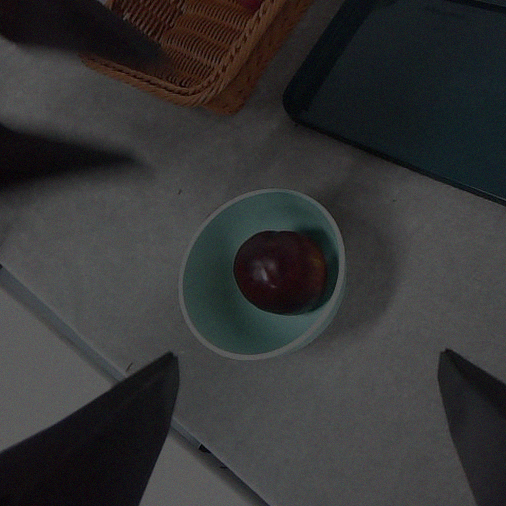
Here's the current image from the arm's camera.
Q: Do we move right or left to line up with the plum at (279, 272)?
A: Left.
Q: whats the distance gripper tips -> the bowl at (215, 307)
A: Around 9 inches.
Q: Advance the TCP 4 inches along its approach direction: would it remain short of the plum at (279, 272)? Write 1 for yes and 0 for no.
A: 1
